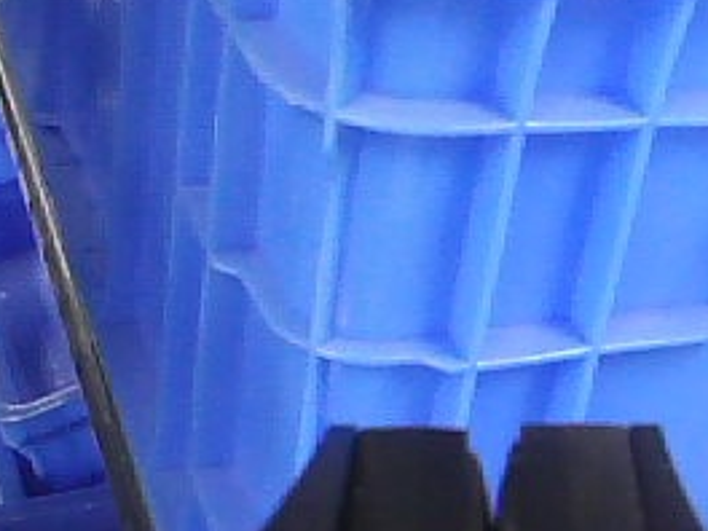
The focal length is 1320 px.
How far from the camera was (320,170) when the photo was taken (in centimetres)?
23.4

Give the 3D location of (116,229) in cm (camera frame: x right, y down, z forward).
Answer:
(-6.4, -1.0, 36.3)

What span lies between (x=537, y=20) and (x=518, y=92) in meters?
0.01

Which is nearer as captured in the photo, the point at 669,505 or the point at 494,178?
the point at 669,505

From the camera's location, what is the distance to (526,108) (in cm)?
23.0

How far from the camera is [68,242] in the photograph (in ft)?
1.31

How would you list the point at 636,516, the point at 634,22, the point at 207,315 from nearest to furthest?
1. the point at 636,516
2. the point at 634,22
3. the point at 207,315

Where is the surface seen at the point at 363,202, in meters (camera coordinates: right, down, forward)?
(0.002, -0.011, 0.238)

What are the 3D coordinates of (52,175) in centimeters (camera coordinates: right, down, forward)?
(-9.5, -2.9, 42.9)

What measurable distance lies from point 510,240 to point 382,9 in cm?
5.6

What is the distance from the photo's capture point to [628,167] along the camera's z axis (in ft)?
0.80

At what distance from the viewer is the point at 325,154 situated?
0.23 metres

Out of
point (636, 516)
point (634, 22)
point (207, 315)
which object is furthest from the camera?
point (207, 315)

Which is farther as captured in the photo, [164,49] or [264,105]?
[164,49]

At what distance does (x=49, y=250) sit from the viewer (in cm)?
40.9

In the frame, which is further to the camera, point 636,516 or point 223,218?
point 223,218

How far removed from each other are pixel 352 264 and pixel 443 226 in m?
0.02

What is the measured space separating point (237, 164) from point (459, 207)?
0.05m

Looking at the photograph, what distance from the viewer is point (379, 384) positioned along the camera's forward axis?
25.8 cm

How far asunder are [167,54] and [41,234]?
127 millimetres

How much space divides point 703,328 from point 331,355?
0.267ft

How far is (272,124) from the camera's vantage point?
25.1cm

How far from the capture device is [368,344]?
9.93 inches
